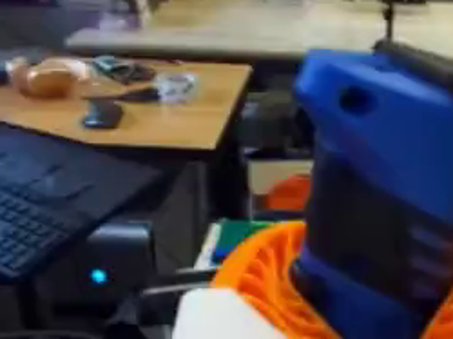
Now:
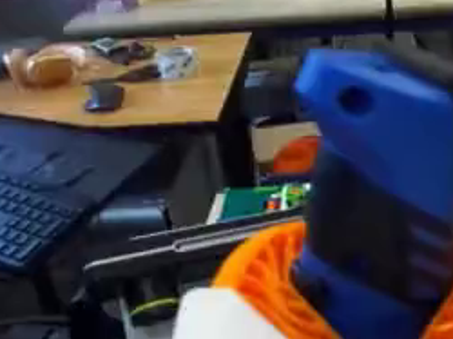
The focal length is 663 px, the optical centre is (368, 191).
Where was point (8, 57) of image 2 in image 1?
[10, 64]
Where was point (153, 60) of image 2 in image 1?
[153, 83]
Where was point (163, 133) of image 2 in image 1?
[161, 157]
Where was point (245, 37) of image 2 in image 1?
[245, 69]
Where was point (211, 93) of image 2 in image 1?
[209, 121]
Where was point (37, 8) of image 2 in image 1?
[42, 19]
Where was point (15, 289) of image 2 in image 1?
out of view
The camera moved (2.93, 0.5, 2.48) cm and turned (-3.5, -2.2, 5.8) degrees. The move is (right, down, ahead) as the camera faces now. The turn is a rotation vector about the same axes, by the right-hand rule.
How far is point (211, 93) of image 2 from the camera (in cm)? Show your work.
Match in image 1: (209, 121)
Lens distortion: small
With the camera's turn undone = (209, 121) rotated by (3.5, 2.2, -5.8) degrees = (226, 96)
Disparity in x = 226 − 211 = 15 px
Pixels from centre = 226 − 368 = -142 px
Depth = (focal length × move right − pixels from centre × move ahead) / disparity = (663 × 2.93 − (-142) × 2.48) / 15 = (1942.59 − (-352.16)) / 15 = 2294.75 / 15 = 153.0 cm
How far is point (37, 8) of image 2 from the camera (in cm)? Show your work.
Match in image 1: (42, 19)
Lens distortion: small
With the camera's turn undone = (42, 19) rotated by (3.5, 2.2, -5.8) degrees = (50, 11)
Disparity in x = 50 − 37 = 13 px
Pixels from centre = 50 − 368 = -318 px
Depth = (focal length × move right − pixels from centre × move ahead) / disparity = (663 × 2.93 − (-318) × 2.48) / 13 = (1942.59 − (-788.64)) / 13 = 2731.23 / 13 = 210.1 cm
